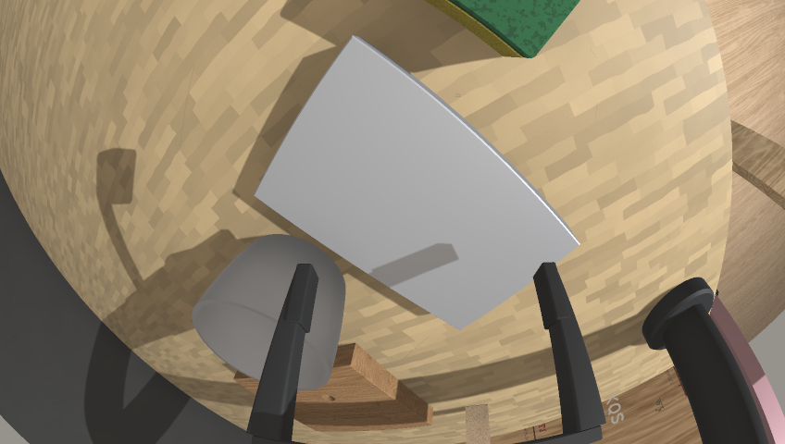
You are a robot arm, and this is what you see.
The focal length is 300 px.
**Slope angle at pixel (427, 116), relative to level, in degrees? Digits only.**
0

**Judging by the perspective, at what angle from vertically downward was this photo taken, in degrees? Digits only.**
33

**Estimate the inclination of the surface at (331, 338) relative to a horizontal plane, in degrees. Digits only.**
88

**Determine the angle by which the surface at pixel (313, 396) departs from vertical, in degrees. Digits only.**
90

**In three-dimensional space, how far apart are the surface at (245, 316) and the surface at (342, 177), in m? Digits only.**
0.146

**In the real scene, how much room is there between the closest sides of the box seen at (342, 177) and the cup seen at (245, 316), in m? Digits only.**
0.020

